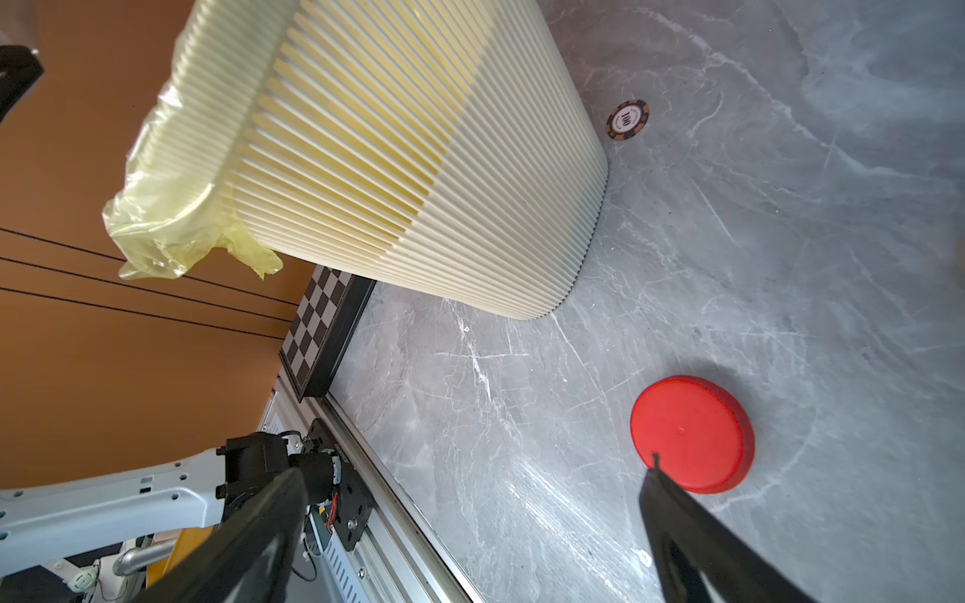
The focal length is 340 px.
lateral correction for the red lid: right
the red lid approach depth from the jaw tips: 10.2 centimetres
